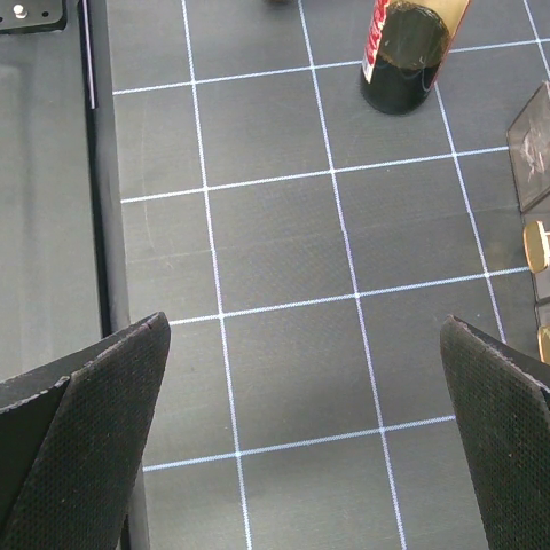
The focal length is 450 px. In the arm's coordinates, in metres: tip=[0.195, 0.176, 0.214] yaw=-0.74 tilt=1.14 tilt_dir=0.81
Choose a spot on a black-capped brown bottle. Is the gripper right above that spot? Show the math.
Black-capped brown bottle: pixel (413, 33)
Going straight down, the gripper lands at: (294, 367)
Gap right in the image ≈ 0.076 m
Gap up in the image ≈ 0.220 m
Image right, in the arm's axes = (cos(yaw), sin(yaw)) = (cos(-0.74), sin(-0.74)) = (0.738, -0.674)
Image up, in the arm's axes = (-sin(yaw), cos(yaw)) = (0.674, 0.738)
Move = gap right × image right + gap up × image up = 0.076 × (0.738, -0.674) + 0.220 × (0.674, 0.738) = (0.204, 0.111) m
New position = tip + move = (0.195, 0.176) + (0.204, 0.111) = (0.399, 0.287) m
Distance to move = √(0.204² + 0.111²) = 0.232 m
Lined up (within 0.02 m)? 0.232 ≥ 0.02, so no
